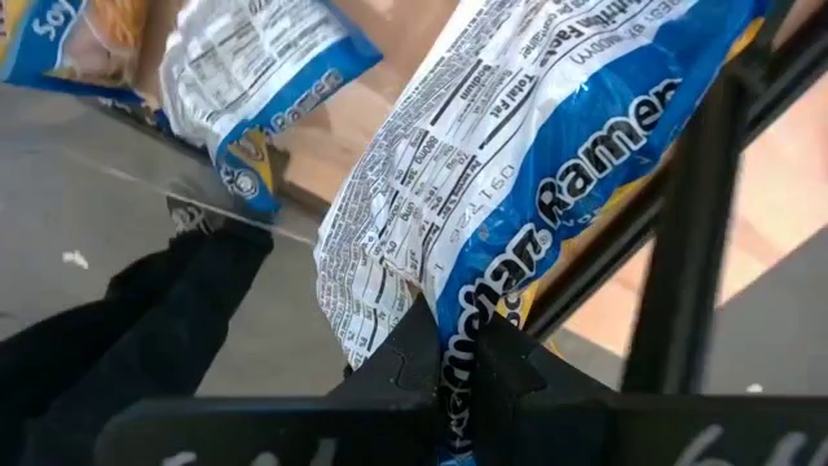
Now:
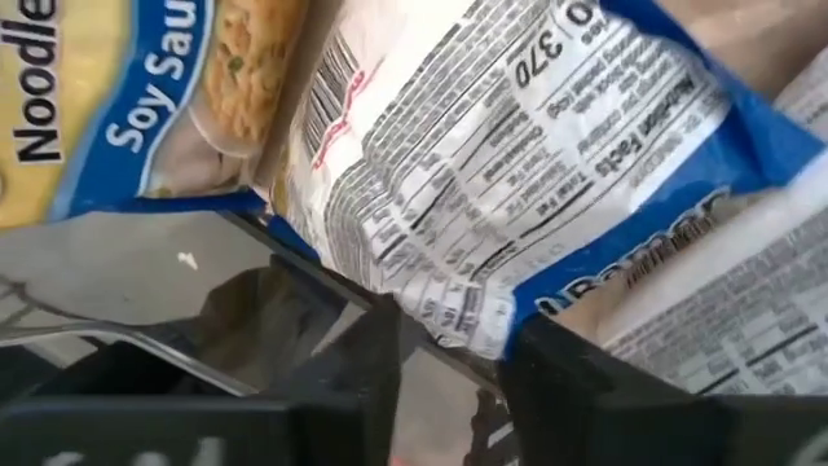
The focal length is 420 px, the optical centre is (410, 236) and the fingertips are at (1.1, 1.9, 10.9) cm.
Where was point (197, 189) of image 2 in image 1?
[94, 75]
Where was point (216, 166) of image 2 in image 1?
[106, 60]
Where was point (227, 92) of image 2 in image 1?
[109, 6]
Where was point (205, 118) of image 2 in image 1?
[95, 23]
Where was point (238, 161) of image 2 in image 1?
[121, 60]
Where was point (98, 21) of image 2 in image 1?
out of view
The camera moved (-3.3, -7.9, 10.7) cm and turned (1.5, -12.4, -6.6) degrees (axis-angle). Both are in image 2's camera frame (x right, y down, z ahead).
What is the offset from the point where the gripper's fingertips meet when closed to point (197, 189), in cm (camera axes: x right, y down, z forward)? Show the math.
Match in image 1: (94, 75)
Lens distortion: small
With the camera's turn undone = (94, 75) rotated by (-1.5, 12.4, 6.6) degrees = (237, 80)
Disparity in y = 80 - 189 = -109 px
Pixels from centre = 80 - 236 = -156 px
Depth = (focal length * move down - pixels from centre * move ahead) / disparity = (420 * (-7.9) - (-156) * 10.7) / (-109) = (-3318 - (-1669.2)) / (-109) = -1648.8 / (-109) = 15.1 cm
Right of the camera = (x - centre x) * depth / focal length = (197 - 410) * 15.1 / 420 = -7.7 cm
Down from the camera = (y - centre y) * depth / focal length = (189 - 236) * 15.1 / 420 = -1.7 cm
From the fingertips = (right, down, depth) - fingertips = (-7.7, -1.7, 15.1) - (1.1, 1.9, 10.9) = (-8.8, -3.6, 4.2) cm
Between the fingers? no
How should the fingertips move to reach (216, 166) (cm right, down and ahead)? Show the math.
Match in image 1: (106, 60)
Lens distortion: small
With the camera's turn undone = (106, 60) rotated by (-1.5, 12.4, 6.6) degrees = (247, 67)
Disparity in y = 67 - 166 = -99 px
Pixels from centre = 67 - 236 = -169 px
Depth = (focal length * move down - pixels from centre * move ahead) / disparity = (420 * (-7.9) - (-169) * 10.7) / (-99) = (-3318 - (-1808.3)) / (-99) = -1509.7 / (-99) = 15.2 cm
Right of the camera = (x - centre x) * depth / focal length = (216 - 410) * 15.2 / 420 = -7.0 cm
Down from the camera = (y - centre y) * depth / focal length = (166 - 236) * 15.2 / 420 = -2.5 cm
From the fingertips = (right, down, depth) - fingertips = (-7.0, -2.5, 15.2) - (1.1, 1.9, 10.9) = (-8.1, -4.4, 4.3) cm
Between the fingers? no
